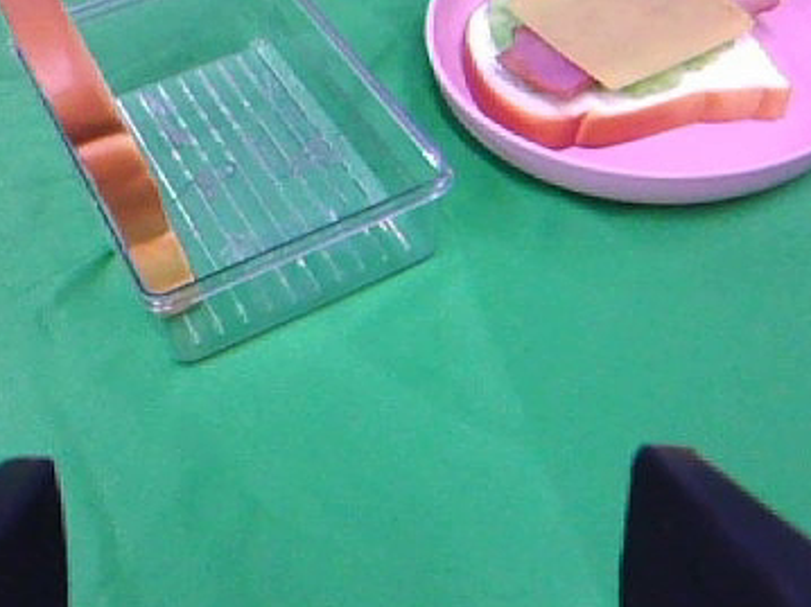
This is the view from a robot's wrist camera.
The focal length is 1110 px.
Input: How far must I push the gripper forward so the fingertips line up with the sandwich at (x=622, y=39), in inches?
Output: 16.0 inches
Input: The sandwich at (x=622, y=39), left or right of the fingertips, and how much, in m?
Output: right by 0.136 metres
